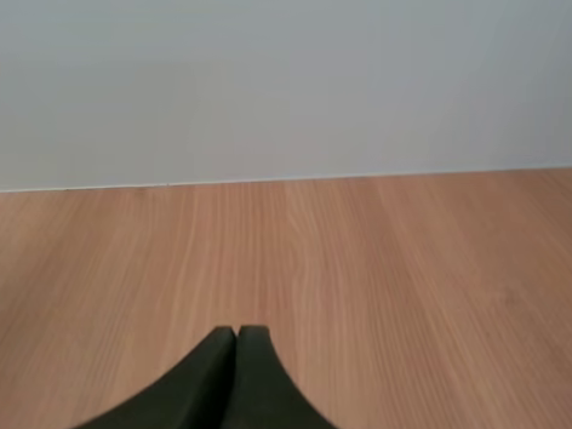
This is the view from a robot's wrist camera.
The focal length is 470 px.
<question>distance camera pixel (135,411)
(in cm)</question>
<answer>around 7.0 centimeters</answer>
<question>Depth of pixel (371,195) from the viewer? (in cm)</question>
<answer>around 41.5 centimeters</answer>
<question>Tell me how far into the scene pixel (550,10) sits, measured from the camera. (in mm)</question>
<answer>around 363 millimeters</answer>
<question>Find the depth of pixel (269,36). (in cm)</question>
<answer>around 36.5 centimeters</answer>
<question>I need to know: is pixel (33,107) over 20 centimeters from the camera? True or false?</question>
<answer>true</answer>
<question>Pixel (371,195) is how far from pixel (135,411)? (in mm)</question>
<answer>around 362 millimeters</answer>
